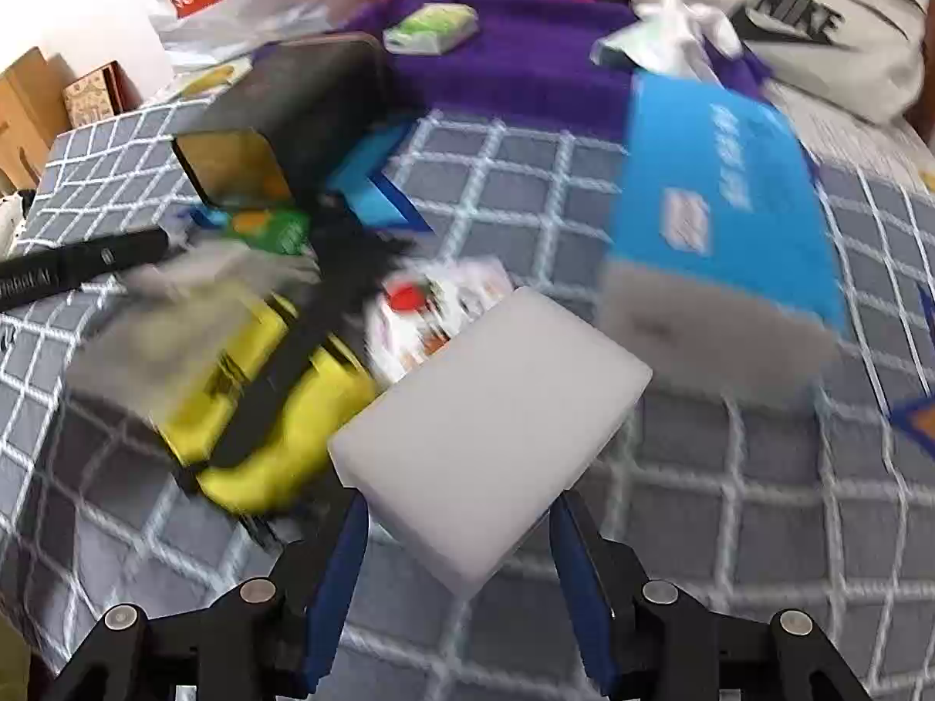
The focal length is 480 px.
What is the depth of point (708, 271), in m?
0.126
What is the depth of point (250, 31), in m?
0.363
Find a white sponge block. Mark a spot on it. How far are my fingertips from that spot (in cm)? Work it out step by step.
Where the fingertips would meet: pixel (462, 510), depth ≈ 12.9 cm
White sponge block: pixel (459, 459), depth ≈ 10.9 cm
Ahead = object depth - fingertip depth = 10.9 - 12.9 = -2.0 cm
Right of the fingertips ≈ -0.1 cm
Down from the fingertips ≈ -1.8 cm
Straight-line distance = √(ahead² + right² + down²) = √((-2.0)² + (-0.1)² + (-1.8)²) = 2.7 cm
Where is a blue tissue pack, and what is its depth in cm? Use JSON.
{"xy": [720, 274], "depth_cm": 12.5}
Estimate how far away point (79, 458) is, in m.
0.169
